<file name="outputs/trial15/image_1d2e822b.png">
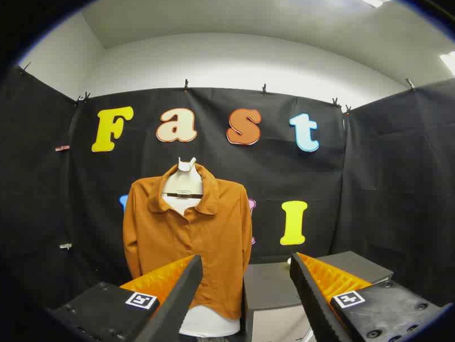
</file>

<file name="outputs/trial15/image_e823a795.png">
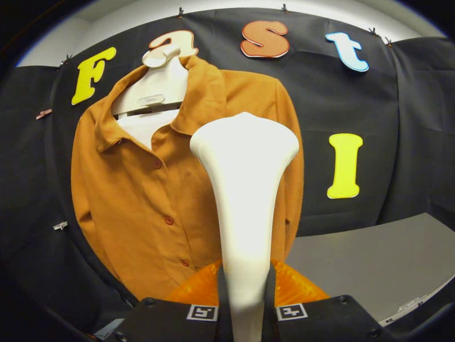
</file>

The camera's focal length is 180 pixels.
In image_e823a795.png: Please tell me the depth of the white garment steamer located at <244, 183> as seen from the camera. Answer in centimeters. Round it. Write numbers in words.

twelve centimetres

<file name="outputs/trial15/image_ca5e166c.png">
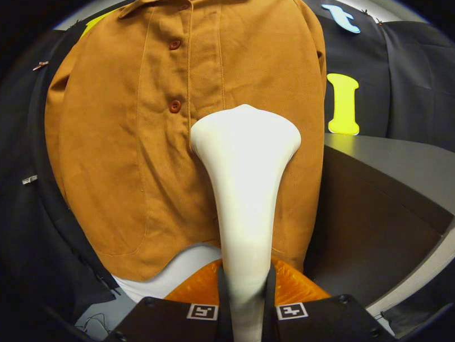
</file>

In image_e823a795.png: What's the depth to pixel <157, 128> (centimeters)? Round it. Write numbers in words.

twenty-five centimetres

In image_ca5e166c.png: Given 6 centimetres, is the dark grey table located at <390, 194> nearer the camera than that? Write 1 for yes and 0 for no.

0

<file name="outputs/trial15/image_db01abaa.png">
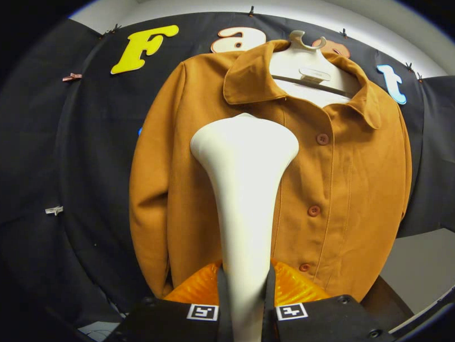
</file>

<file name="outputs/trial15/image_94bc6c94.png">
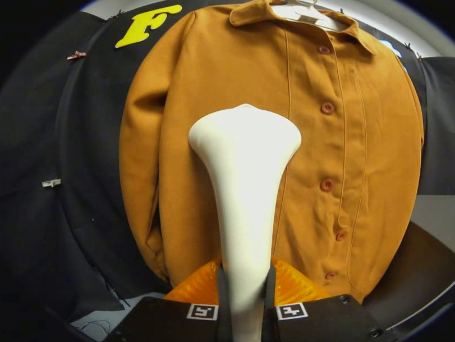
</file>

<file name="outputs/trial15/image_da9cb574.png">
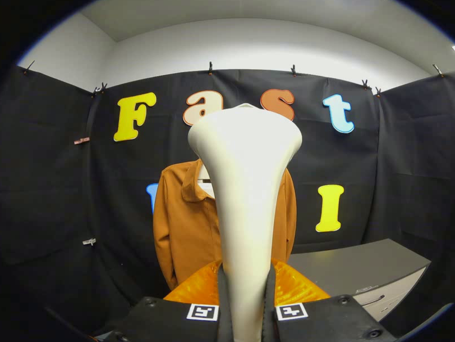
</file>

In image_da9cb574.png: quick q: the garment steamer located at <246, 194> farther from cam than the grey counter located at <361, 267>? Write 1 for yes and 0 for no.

0

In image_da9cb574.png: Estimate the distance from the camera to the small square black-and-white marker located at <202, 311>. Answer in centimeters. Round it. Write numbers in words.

six centimetres

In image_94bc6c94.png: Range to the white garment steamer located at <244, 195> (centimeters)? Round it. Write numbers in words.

twelve centimetres

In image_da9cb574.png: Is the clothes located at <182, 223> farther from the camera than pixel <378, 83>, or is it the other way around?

pixel <378, 83>

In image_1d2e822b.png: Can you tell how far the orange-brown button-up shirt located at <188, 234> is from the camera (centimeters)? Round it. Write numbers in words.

fifty-four centimetres

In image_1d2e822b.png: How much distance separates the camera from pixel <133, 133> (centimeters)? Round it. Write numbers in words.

ninety-eight centimetres

